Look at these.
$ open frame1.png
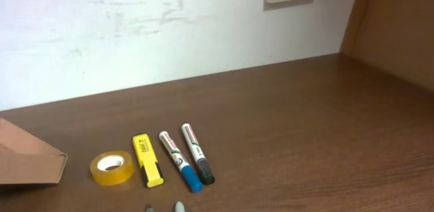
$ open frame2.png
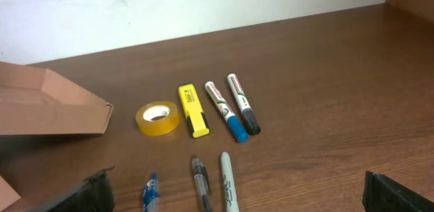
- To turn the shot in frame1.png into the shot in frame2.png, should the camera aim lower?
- yes
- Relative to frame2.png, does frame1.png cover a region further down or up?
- up
